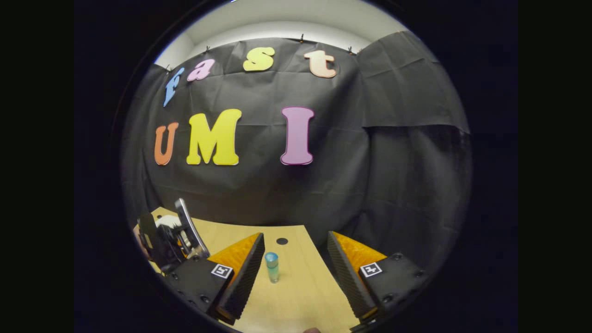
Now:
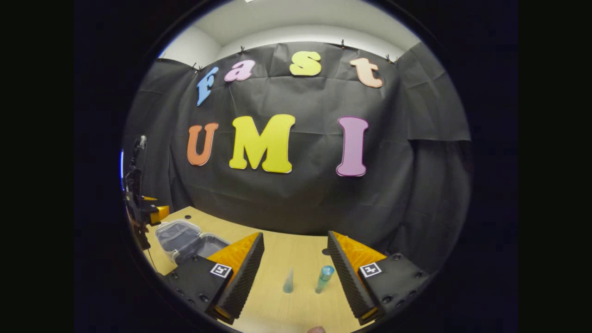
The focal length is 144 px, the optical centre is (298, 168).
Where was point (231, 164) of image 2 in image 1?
[188, 161]
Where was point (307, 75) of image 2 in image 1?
[258, 70]
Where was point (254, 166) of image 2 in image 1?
[206, 161]
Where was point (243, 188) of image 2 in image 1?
[198, 182]
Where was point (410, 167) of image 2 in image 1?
[365, 154]
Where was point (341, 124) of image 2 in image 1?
[284, 114]
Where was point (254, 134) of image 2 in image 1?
[206, 130]
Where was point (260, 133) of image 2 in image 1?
[211, 128]
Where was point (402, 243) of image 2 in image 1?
[366, 231]
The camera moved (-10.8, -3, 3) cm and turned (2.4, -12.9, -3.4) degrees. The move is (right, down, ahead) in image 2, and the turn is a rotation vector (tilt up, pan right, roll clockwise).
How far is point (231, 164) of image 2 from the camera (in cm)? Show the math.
In image 1: (188, 161)
Lens distortion: too large to triangulate
Depth by eye ≈ 81.2 cm
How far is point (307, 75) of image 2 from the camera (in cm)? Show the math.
In image 1: (258, 70)
Lens distortion: too large to triangulate
Depth by eye ≈ 73.9 cm
